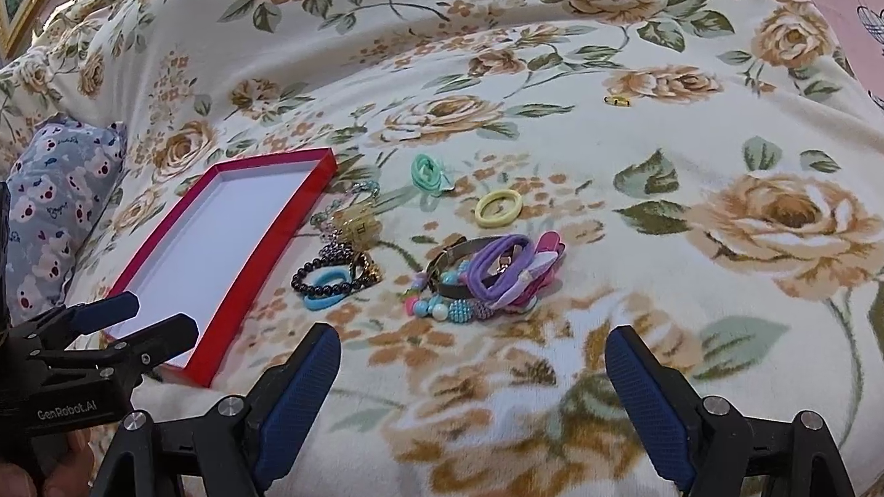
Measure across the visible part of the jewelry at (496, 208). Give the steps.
Actual size ≈ 3.8 cm
Edges: (474, 213), (522, 203)
Size in pixels = √((522 - 474)² + (213 - 203)²) = 49 px
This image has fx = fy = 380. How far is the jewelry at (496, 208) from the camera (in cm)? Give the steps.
Distance from the camera = focal length × actual size / size in pixels = 380 × 3.8 / 49 = 29.5 cm
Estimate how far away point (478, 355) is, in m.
0.191
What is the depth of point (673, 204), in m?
0.248
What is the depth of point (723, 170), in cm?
26.0
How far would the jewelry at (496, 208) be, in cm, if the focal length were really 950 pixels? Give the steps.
Distance from the camera = focal length × actual size / size in pixels = 950 × 3.8 / 49 = 73.7 cm
